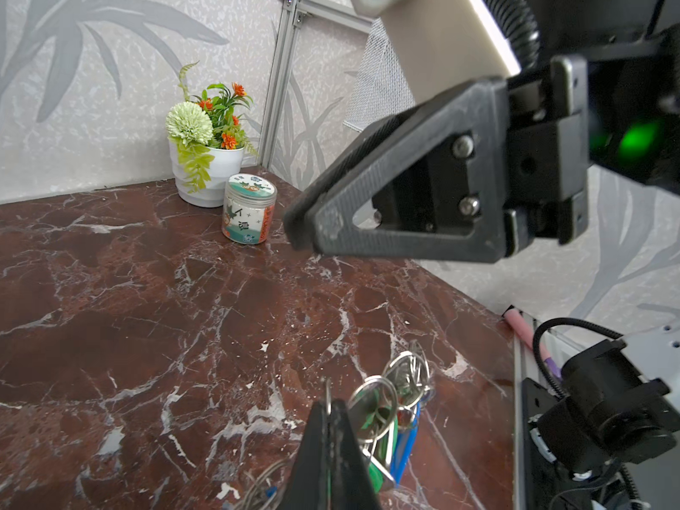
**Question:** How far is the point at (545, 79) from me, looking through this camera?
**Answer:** 10.7 cm

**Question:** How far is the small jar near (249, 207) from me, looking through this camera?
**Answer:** 45.6 cm

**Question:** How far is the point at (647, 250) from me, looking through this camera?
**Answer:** 52.3 cm

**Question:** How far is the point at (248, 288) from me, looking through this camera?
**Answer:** 41.7 cm

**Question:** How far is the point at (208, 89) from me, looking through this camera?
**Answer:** 48.9 cm

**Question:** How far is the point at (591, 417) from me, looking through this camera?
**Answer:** 30.7 cm

